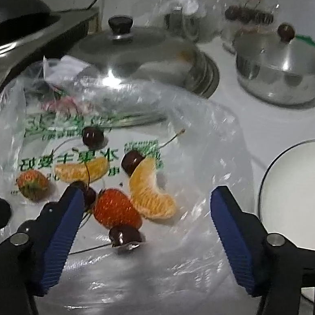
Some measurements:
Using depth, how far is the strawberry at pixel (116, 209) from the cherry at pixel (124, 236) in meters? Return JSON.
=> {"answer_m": 0.023}
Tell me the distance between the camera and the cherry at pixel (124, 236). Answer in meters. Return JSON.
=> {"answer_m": 0.194}
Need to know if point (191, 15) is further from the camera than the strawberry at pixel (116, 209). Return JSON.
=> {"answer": true}
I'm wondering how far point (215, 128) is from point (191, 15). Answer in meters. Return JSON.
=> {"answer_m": 0.341}
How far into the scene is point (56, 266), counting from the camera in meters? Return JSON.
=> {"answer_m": 0.078}
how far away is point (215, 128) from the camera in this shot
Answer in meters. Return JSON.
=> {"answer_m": 0.235}
